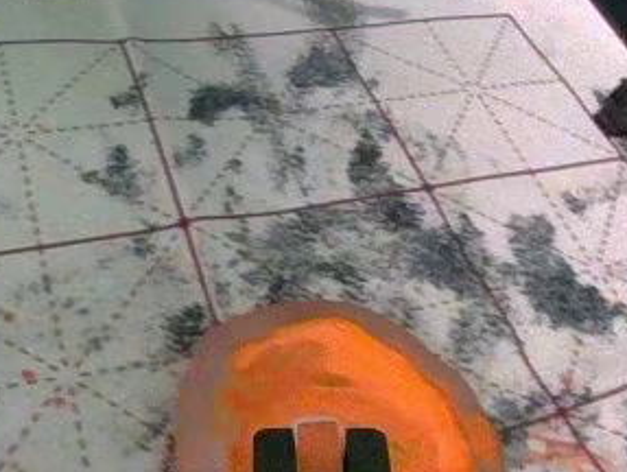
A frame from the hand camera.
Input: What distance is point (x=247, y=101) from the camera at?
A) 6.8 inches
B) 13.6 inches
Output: B
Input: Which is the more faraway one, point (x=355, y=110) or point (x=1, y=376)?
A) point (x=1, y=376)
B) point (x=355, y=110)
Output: B
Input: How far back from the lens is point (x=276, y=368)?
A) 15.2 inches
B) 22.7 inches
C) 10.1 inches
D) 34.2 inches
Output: C
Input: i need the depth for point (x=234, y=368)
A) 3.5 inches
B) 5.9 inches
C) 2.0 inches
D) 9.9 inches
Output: D
